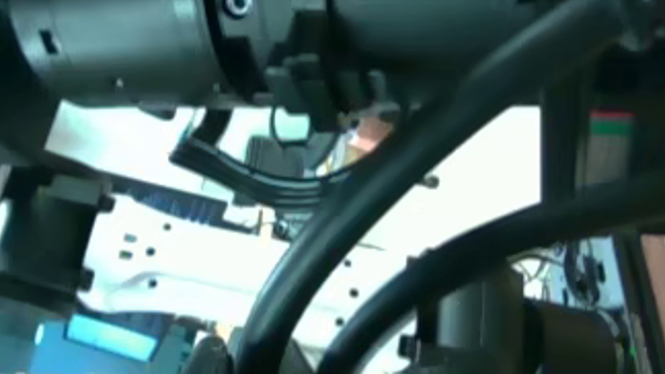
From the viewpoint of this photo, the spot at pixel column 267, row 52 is 12 cm away.
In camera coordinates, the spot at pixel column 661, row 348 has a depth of 45 cm.
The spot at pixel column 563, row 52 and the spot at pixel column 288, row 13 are 5 cm apart.
